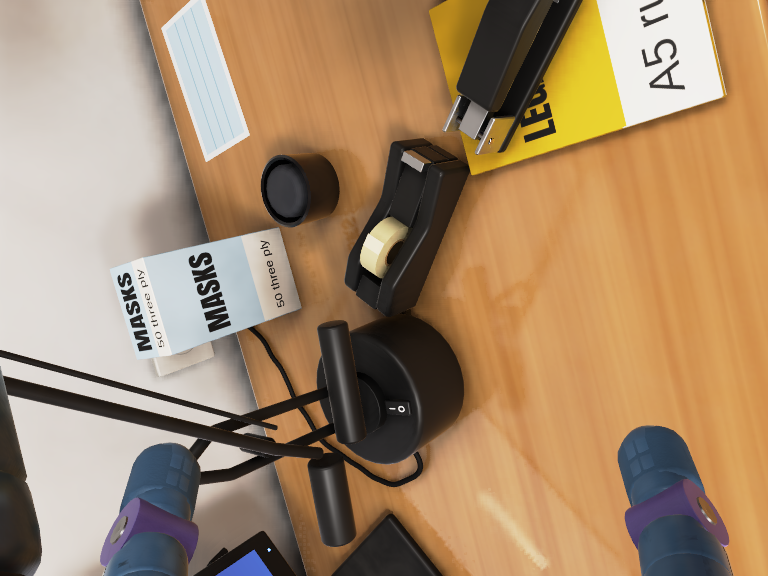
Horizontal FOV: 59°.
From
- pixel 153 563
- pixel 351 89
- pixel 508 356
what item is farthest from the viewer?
pixel 351 89

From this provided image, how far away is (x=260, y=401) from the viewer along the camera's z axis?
0.89 metres

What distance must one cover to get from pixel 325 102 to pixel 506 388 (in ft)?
1.13

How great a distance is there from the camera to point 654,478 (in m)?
0.20

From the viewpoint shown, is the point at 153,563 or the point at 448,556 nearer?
the point at 153,563

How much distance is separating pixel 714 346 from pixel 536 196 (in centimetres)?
18.3

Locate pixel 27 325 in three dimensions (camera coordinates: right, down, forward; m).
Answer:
(-0.381, 0.040, 0.719)

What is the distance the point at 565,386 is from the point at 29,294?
564mm

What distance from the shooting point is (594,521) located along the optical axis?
2.006 feet

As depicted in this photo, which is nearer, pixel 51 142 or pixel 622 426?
pixel 622 426

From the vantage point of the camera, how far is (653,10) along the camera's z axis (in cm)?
47.1

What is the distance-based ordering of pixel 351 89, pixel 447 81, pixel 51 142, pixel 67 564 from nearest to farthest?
1. pixel 447 81
2. pixel 351 89
3. pixel 67 564
4. pixel 51 142

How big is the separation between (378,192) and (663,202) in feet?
0.92

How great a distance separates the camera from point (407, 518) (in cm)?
76.7

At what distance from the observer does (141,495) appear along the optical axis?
198mm

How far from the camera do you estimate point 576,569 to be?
25.06 inches

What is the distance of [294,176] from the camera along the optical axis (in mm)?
683

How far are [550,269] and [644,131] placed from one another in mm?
137

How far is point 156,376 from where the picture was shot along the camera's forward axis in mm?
819

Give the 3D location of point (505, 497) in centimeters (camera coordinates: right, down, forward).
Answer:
(12.1, 20.9, 67.0)

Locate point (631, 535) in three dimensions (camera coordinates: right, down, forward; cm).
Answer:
(7.0, 7.0, 18.9)

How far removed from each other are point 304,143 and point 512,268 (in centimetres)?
27.6

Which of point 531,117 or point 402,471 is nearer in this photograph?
point 531,117
